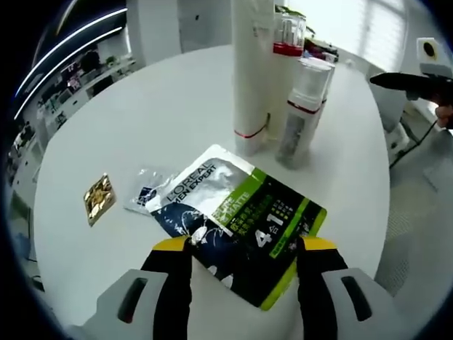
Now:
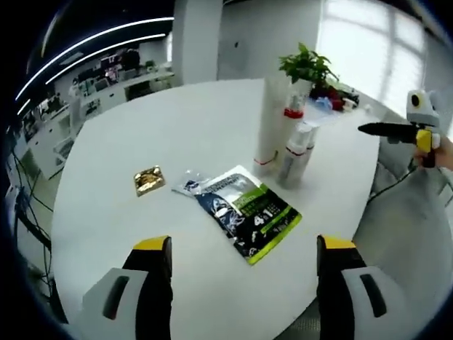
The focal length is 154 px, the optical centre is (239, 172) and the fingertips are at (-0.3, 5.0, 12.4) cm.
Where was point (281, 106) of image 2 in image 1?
[266, 35]
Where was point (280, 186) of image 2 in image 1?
[283, 167]
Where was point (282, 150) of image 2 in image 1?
[280, 109]
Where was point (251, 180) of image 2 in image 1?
[237, 165]
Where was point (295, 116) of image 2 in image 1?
[291, 52]
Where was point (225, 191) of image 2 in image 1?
[197, 196]
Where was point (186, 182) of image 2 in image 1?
[140, 192]
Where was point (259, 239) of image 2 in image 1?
[271, 268]
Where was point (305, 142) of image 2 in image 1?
[321, 89]
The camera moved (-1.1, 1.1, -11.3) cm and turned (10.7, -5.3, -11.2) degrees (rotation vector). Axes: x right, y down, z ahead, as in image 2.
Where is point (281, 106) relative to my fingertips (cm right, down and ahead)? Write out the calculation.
Same point in image 1: (266, 35)
Lens distortion: too large to triangulate
Depth by eye ≈ 22.0 cm
Right of the camera ≈ 6.5 cm
Down from the camera ≈ -10.2 cm
Offset = (right, down, depth) - fingertips = (6.5, -10.2, 22.0) - (-0.3, 5.0, 12.4) = (6.8, -15.2, 9.6) cm
Is that point where the fingertips would close? no
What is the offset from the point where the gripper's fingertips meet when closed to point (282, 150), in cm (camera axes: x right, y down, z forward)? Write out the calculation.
Same point in image 1: (280, 109)
Lens distortion: small
With the camera's turn undone = (280, 109) rotated by (-10.7, 5.3, 11.2) degrees = (302, 149)
Disparity in x = 302 - 282 = 20 px
Pixels from centre = 302 - 239 = 63 px
Depth = (focal length · move right - pixels from centre · move ahead) / disparity = (154 · (-1.1) - 63 · (-11.3)) / 20 = (-169.4 - (-711.9)) / 20 = 542.5 / 20 = 27.1 cm
Right of the camera ≈ 7.8 cm
Down from the camera ≈ -3.9 cm
Offset = (right, down, depth) - fingertips = (7.8, -3.9, 27.1) - (-0.3, 5.0, 12.4) = (8.1, -8.9, 14.7) cm
Is that point where the fingertips would close? no
